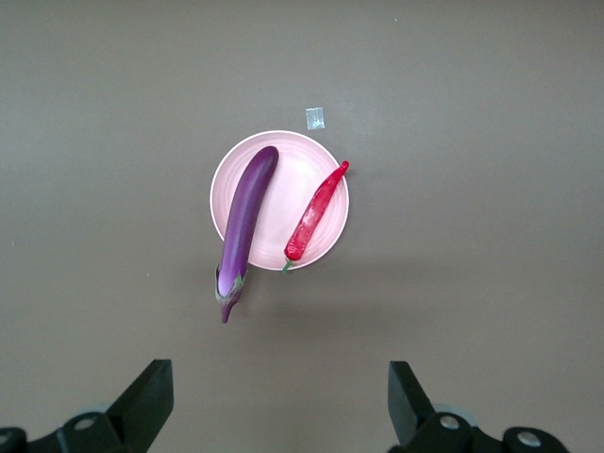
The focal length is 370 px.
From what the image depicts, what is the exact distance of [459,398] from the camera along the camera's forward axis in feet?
1.825

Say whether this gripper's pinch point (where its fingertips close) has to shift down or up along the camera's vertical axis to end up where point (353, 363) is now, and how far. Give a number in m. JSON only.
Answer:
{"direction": "down", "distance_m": 0.142}

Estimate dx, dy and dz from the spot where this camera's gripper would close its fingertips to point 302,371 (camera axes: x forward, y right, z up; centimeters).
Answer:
(40.3, 0.7, -15.7)

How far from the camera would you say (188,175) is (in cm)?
53.9

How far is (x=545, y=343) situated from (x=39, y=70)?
84.9 cm

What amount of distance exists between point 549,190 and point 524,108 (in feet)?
0.394

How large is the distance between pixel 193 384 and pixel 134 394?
1.689ft

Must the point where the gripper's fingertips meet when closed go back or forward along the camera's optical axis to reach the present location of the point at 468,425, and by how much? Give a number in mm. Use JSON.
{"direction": "back", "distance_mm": 60}

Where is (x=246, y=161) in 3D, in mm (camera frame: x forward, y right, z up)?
(514, -82, 97)

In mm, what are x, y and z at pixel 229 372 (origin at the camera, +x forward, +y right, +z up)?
(576, -119, -224)

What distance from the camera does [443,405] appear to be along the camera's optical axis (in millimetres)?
547

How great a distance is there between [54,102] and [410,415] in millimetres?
634

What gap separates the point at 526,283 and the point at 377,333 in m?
0.227

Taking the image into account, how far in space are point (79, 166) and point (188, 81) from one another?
0.689ft

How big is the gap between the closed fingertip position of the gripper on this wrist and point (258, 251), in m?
0.370

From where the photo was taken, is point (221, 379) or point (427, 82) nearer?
point (427, 82)

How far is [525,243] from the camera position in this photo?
52.2 cm

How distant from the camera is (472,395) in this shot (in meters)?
0.554

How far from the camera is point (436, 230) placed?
20.76 inches

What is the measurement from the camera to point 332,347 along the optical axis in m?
0.559

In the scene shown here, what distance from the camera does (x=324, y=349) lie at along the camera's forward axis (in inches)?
22.07

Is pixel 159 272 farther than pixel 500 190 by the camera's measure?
Yes

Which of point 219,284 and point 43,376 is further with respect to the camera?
point 43,376

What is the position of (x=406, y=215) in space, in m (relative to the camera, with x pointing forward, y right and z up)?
(0.527, 0.146, 0.022)

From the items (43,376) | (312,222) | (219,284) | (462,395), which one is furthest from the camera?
(43,376)

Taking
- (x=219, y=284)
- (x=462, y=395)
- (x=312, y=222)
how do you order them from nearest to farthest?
(x=219, y=284), (x=312, y=222), (x=462, y=395)

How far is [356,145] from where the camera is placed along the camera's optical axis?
1.702 feet
